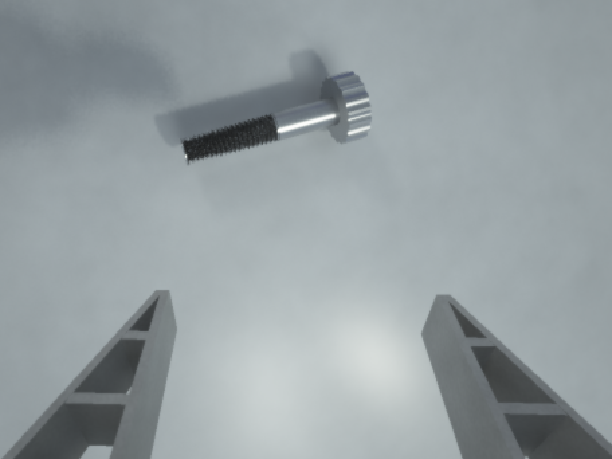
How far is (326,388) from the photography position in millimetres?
271

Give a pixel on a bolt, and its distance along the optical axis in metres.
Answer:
[334, 112], 0.214 metres

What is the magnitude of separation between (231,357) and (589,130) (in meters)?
0.287

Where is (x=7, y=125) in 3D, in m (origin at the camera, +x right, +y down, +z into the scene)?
(-0.161, -0.056, 0.191)

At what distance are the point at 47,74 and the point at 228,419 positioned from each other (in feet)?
0.754

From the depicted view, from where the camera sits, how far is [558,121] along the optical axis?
0.288m

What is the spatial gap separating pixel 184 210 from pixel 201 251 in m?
0.027

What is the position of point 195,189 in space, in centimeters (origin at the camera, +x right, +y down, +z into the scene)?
(-6.6, -2.3, 22.6)

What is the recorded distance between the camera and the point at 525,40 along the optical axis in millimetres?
271

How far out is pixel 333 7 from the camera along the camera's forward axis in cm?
23.1

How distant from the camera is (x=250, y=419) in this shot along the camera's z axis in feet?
0.849

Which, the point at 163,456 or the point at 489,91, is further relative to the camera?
the point at 489,91

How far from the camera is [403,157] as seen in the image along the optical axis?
26.0cm

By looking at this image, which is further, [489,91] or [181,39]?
[489,91]

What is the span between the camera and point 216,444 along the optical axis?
0.255m

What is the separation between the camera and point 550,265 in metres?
0.304

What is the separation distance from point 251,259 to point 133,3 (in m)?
0.161
